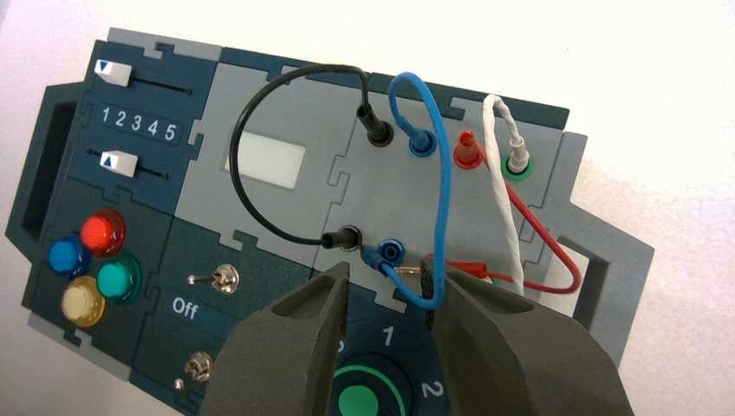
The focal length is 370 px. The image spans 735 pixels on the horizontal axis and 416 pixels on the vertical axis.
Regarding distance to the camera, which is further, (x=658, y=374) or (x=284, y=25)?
(x=284, y=25)

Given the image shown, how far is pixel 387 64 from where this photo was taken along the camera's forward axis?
221 millimetres

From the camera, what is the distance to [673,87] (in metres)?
0.18

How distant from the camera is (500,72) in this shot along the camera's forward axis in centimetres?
20.7

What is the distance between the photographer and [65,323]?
24.7 cm

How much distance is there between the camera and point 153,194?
0.23m

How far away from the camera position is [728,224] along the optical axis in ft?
0.57

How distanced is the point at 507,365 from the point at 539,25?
200mm

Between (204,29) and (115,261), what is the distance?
0.17 metres

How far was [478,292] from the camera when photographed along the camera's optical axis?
103 mm

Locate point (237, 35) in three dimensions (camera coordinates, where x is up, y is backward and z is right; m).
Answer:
(0.117, -0.251, -0.087)

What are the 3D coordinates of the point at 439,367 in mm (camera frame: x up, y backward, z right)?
(-77, -175, 35)

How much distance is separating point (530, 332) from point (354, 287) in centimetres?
12.0

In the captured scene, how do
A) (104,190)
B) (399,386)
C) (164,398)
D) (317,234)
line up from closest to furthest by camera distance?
(399,386) → (317,234) → (164,398) → (104,190)

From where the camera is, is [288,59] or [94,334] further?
[94,334]

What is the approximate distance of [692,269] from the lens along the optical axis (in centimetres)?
17.7

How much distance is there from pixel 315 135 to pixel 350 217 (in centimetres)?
5.0
